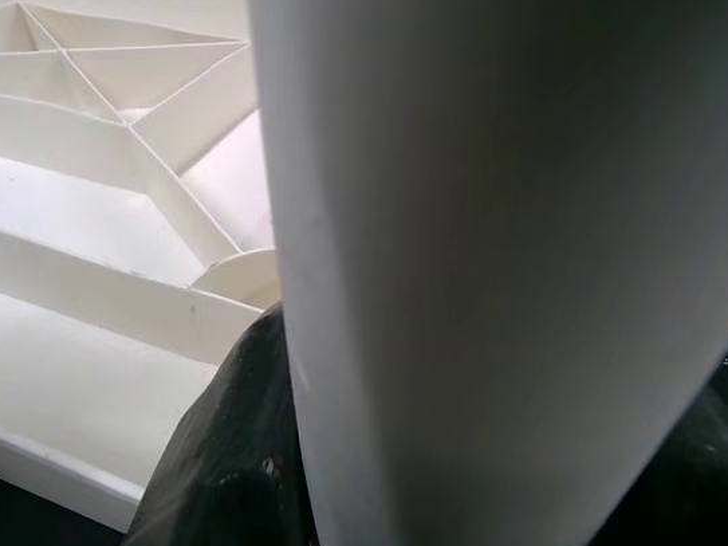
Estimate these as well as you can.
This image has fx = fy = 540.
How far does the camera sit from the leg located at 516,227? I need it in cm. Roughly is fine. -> approximately 5 centimeters
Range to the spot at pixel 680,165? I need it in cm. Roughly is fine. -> approximately 5 centimeters
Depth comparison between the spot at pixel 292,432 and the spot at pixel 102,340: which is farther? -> the spot at pixel 102,340
